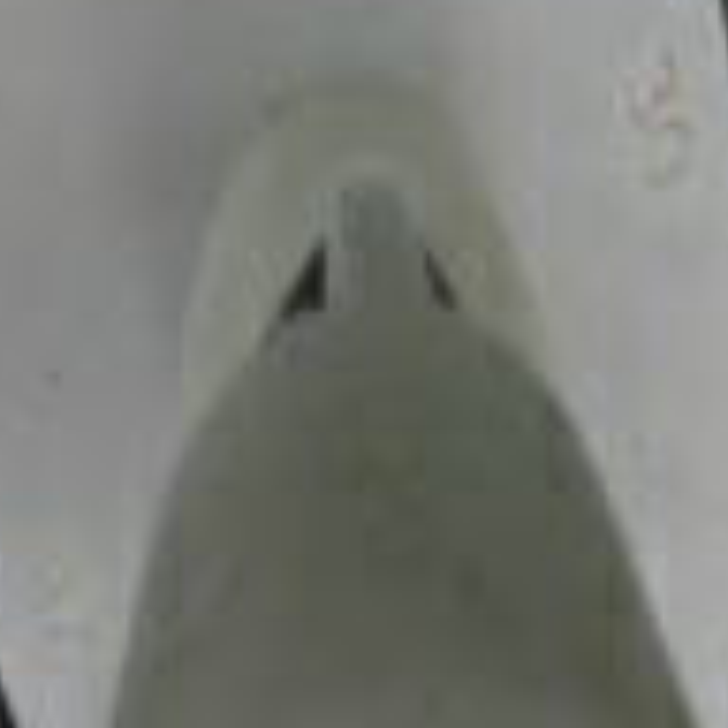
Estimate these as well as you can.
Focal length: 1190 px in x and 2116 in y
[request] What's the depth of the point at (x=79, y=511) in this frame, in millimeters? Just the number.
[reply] 154
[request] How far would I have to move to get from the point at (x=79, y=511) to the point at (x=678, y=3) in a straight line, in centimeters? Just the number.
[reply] 8.3
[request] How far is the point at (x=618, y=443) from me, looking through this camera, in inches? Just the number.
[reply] 6.3
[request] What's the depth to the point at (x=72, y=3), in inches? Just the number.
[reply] 5.7
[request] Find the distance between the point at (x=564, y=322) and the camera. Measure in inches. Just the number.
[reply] 6.1
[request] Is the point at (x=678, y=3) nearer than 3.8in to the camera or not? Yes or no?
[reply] no
